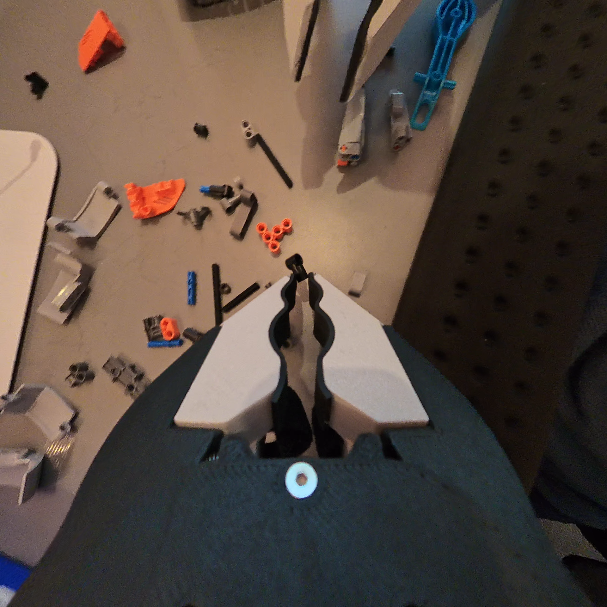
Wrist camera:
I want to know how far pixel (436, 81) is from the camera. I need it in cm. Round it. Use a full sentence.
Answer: Measured from the camera, pixel (436, 81) is 17 centimeters away.
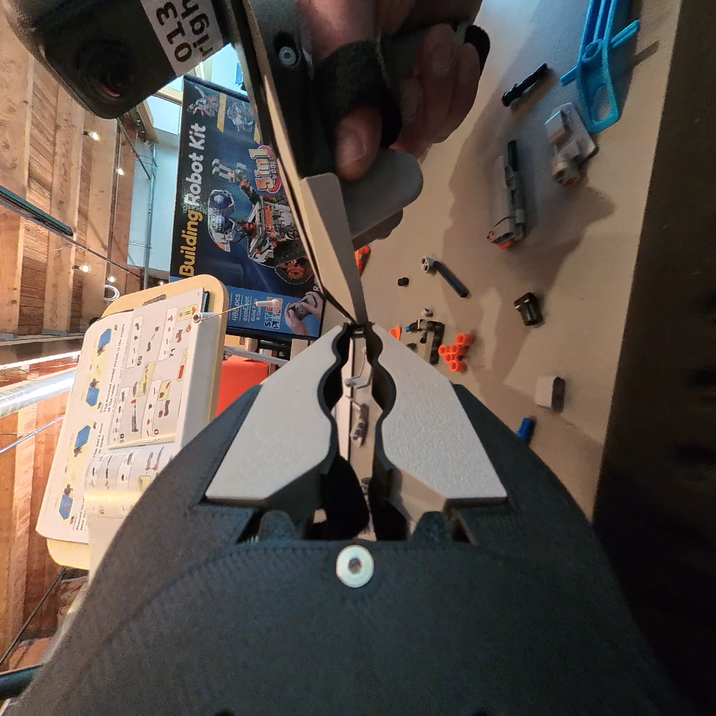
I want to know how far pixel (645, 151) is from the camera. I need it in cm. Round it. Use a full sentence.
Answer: Measured from the camera, pixel (645, 151) is 12 centimeters away.
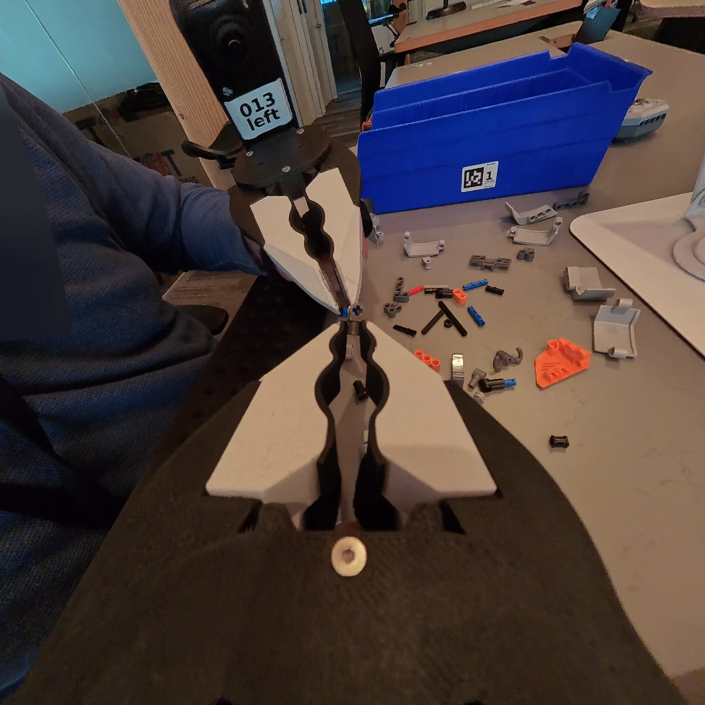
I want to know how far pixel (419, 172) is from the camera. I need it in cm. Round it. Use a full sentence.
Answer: Measured from the camera, pixel (419, 172) is 37 centimeters away.
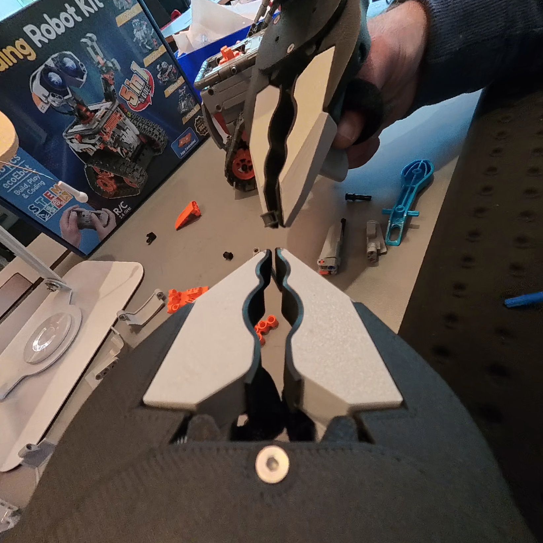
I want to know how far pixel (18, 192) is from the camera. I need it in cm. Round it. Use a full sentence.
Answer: Measured from the camera, pixel (18, 192) is 33 centimeters away.
